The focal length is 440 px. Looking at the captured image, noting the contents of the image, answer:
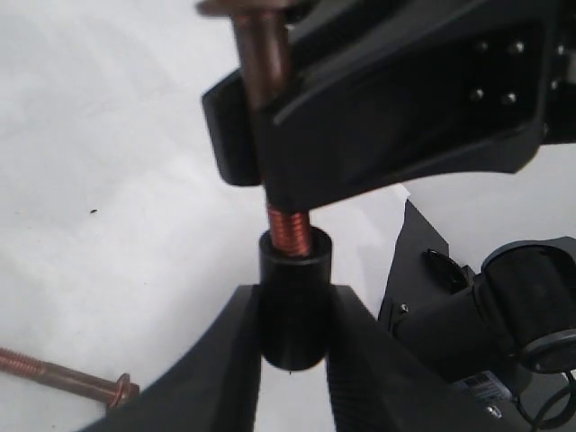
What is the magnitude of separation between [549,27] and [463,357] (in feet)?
1.07

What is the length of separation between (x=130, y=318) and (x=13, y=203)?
0.09 metres

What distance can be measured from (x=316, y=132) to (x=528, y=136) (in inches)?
1.70

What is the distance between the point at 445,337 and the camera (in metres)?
0.37

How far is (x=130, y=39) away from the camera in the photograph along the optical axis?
38.8cm

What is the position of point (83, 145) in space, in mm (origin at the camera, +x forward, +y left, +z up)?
(289, 133, 33)

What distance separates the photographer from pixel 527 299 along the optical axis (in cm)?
32.6

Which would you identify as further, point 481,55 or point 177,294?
point 177,294

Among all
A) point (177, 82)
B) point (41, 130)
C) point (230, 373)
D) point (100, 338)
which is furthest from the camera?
point (177, 82)

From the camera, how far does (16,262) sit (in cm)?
22.1

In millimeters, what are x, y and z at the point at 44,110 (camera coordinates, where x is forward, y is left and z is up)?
(283, 154, 55)

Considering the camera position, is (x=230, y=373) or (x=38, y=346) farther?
(x=38, y=346)

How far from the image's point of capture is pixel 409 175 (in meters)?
0.10

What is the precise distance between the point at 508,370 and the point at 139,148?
0.33 metres

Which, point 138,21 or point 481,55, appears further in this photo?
point 138,21

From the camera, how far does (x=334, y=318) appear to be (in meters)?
0.10

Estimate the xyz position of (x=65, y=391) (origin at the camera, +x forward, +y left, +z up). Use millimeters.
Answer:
(202, 100, -87)

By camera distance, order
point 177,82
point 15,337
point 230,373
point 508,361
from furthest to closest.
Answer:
point 177,82
point 508,361
point 15,337
point 230,373

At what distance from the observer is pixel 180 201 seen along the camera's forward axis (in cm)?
32.1

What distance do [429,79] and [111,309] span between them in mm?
212

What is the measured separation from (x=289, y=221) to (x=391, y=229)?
0.48 metres

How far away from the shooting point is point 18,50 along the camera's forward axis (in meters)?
0.29

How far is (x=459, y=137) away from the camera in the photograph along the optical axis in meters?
0.09
